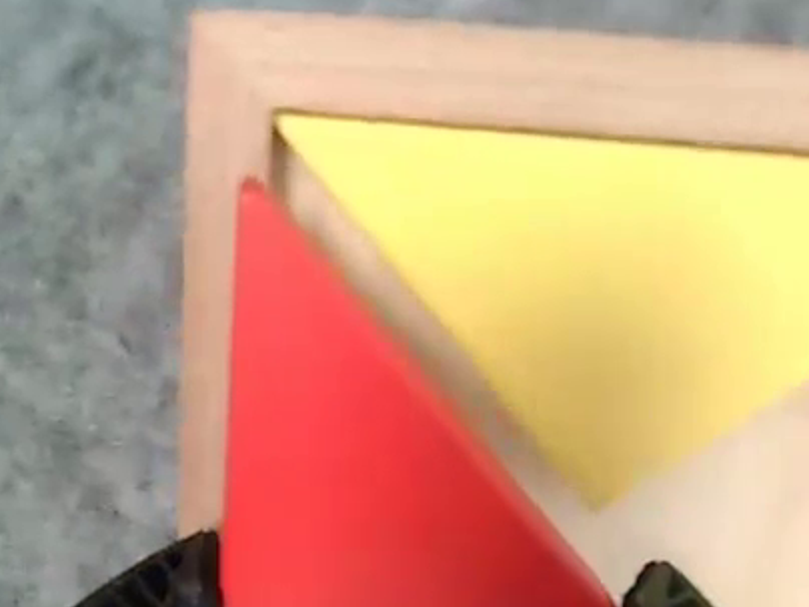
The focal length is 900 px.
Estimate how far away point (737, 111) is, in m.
0.107
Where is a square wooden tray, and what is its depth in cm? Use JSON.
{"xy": [223, 183], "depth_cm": 10.5}
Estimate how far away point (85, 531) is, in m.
0.141
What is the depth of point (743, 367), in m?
0.122
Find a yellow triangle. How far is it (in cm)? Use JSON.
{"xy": [601, 283], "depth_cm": 11.6}
